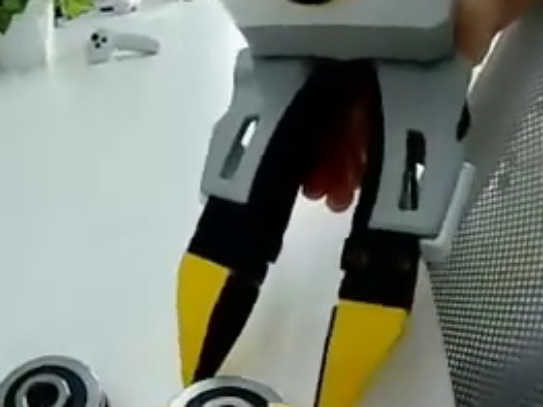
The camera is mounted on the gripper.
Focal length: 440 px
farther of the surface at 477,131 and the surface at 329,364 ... the surface at 477,131
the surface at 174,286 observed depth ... 201 mm
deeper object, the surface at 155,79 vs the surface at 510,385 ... the surface at 155,79
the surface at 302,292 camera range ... 198 mm
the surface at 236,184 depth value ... 151 mm
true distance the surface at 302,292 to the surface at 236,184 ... 72 mm
